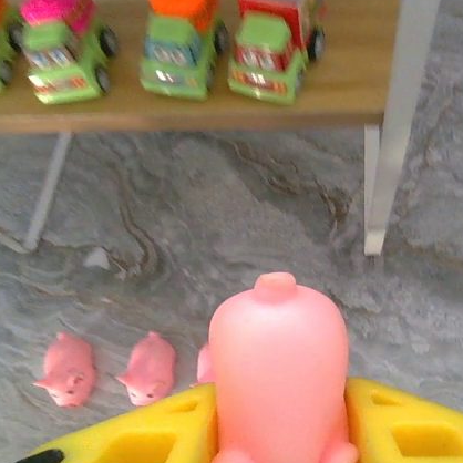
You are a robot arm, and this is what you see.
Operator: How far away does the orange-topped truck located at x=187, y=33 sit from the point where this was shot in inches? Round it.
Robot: 7
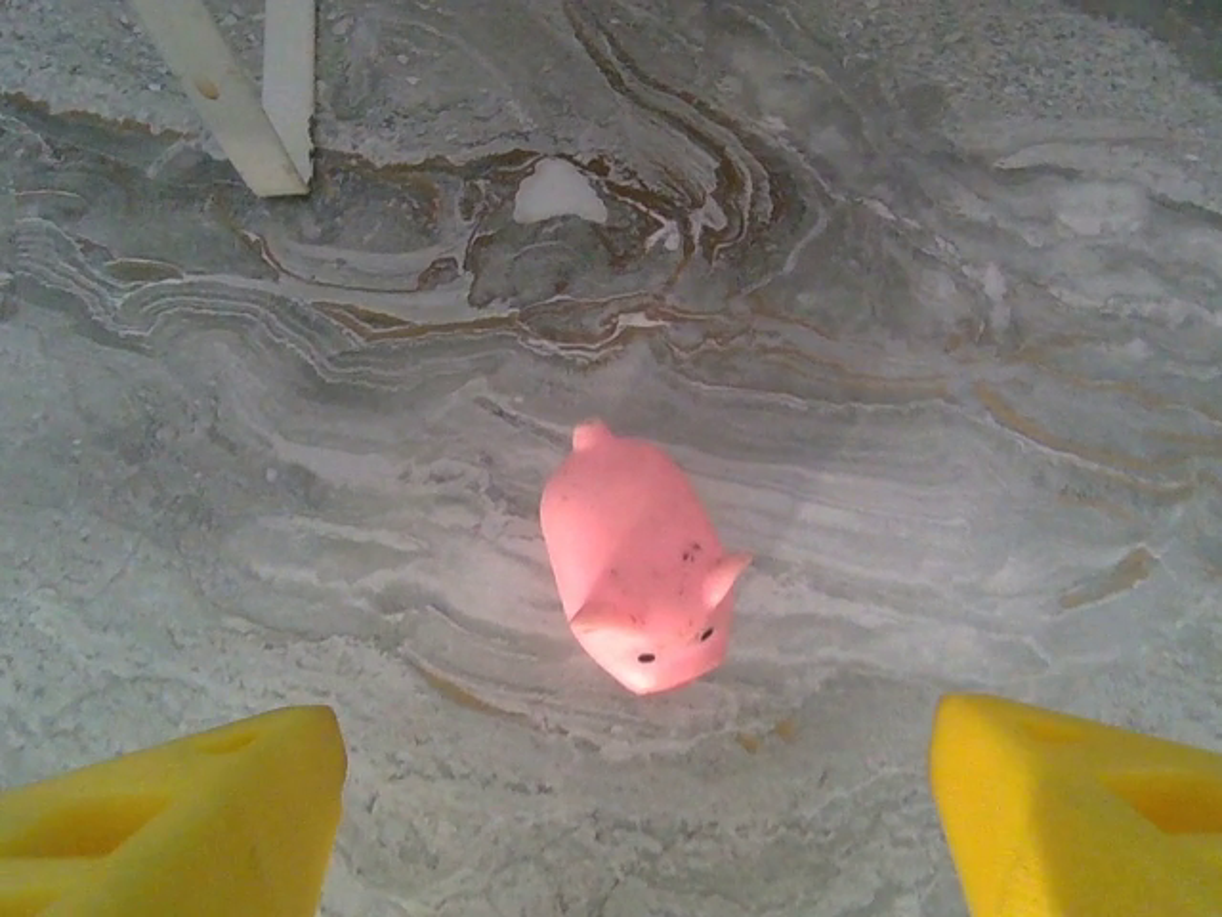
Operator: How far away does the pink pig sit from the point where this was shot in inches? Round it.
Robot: 5
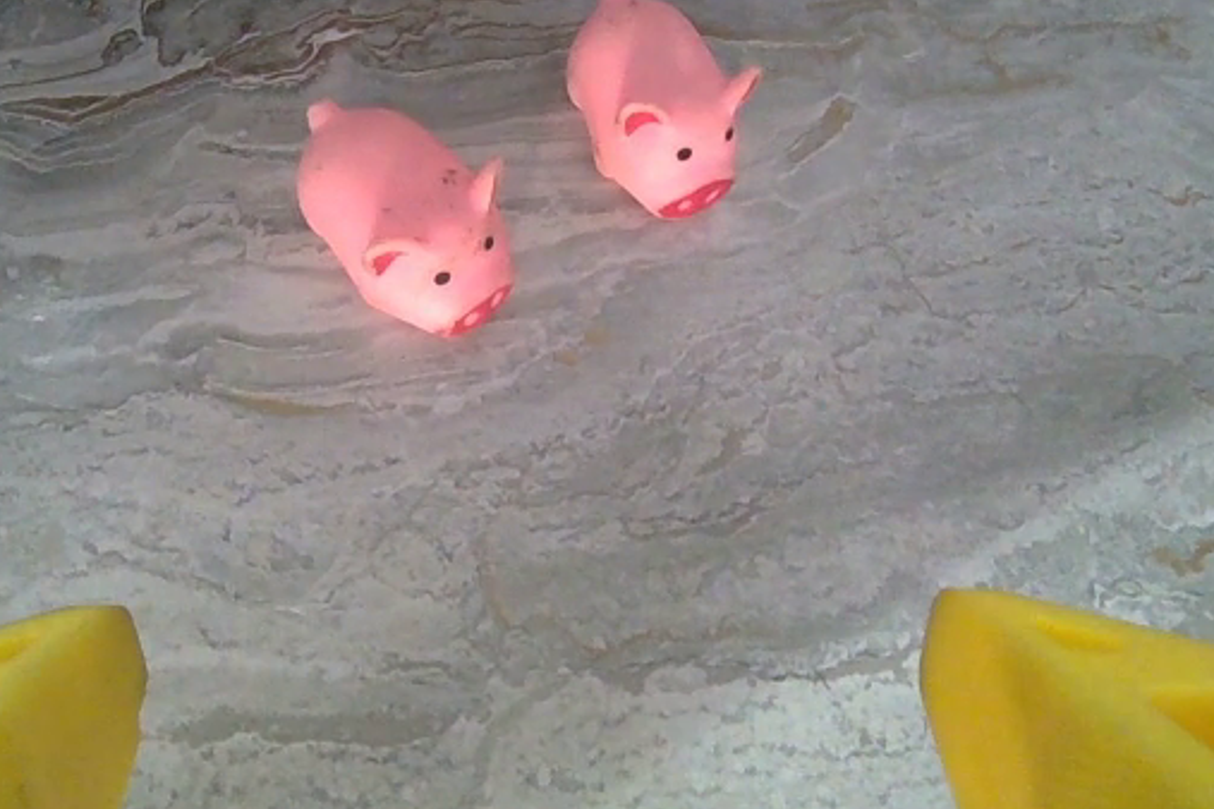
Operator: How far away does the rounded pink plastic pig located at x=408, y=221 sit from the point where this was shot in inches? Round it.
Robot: 7
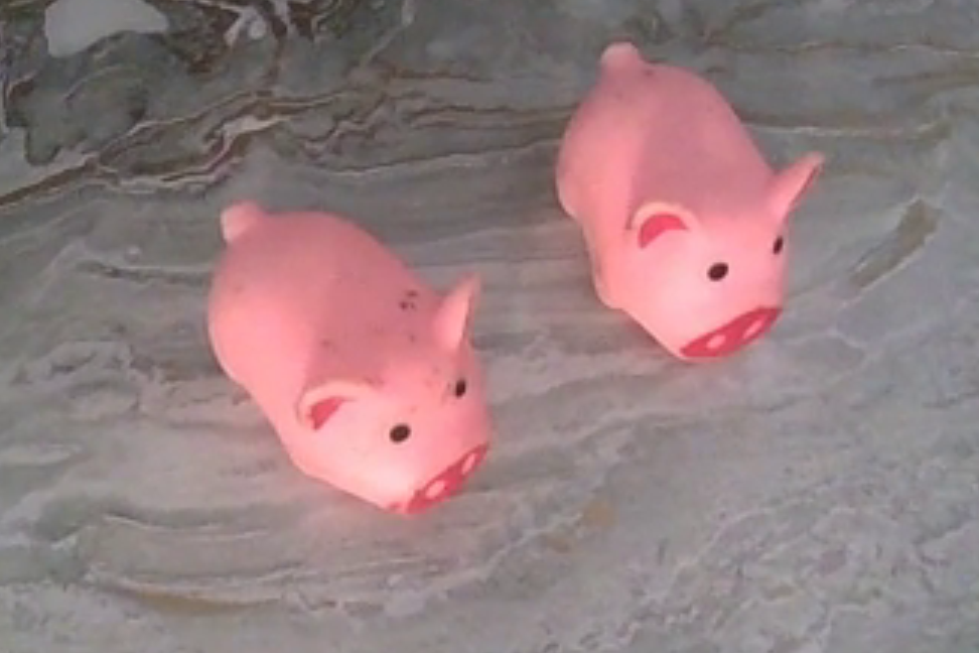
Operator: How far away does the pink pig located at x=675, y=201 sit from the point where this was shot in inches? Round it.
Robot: 7
